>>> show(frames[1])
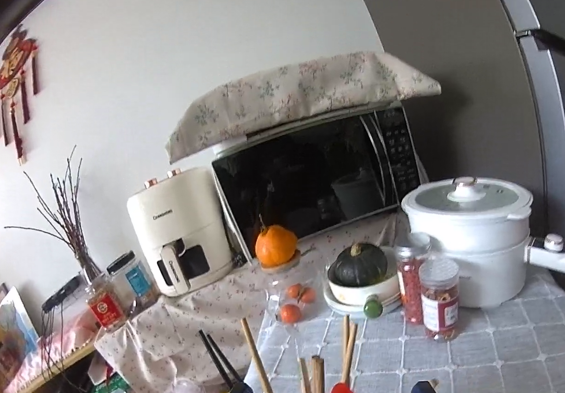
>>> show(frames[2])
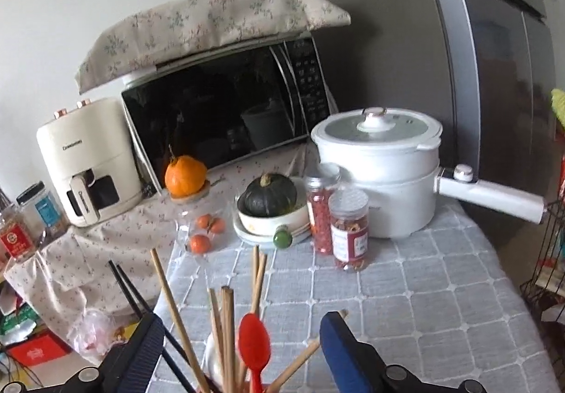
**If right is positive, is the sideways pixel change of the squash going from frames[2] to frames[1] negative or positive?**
Positive

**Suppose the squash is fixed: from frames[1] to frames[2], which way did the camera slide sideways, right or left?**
Right

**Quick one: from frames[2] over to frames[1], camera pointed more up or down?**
Up

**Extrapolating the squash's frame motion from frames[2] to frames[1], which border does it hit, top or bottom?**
Bottom

